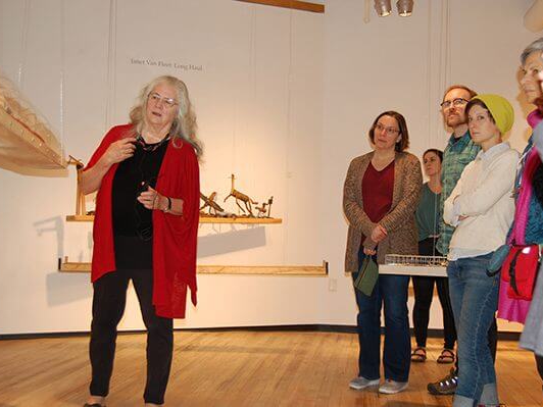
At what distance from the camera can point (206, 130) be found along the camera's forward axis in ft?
20.5

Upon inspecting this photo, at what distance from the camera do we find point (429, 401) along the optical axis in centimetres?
344

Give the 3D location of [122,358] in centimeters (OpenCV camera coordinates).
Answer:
(-98, 102, 455)

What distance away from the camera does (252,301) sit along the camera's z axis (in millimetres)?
6291

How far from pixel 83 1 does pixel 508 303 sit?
4.72 metres

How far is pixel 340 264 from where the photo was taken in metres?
6.45

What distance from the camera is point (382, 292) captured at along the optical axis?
3666 millimetres

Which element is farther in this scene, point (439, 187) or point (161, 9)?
point (161, 9)

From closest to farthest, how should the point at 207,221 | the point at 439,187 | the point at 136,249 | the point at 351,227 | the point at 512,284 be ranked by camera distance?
the point at 512,284 < the point at 136,249 < the point at 351,227 < the point at 439,187 < the point at 207,221

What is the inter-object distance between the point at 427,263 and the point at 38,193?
3393 millimetres

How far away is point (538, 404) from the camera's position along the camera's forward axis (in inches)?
136

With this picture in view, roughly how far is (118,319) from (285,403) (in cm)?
94

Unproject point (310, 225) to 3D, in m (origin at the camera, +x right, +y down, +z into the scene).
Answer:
(0.37, 0.21, 6.51)

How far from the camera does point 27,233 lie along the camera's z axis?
5487 mm

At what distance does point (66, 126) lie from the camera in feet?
18.8

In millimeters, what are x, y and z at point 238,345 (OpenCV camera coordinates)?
(-258, 1103, 5358)

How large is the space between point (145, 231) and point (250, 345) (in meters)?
2.71

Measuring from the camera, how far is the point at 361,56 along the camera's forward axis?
6.57 meters

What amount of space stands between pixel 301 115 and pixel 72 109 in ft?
6.86

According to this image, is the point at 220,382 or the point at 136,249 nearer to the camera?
the point at 136,249

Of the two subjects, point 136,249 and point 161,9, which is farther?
point 161,9

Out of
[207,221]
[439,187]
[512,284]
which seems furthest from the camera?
[207,221]

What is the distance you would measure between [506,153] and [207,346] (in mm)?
3142
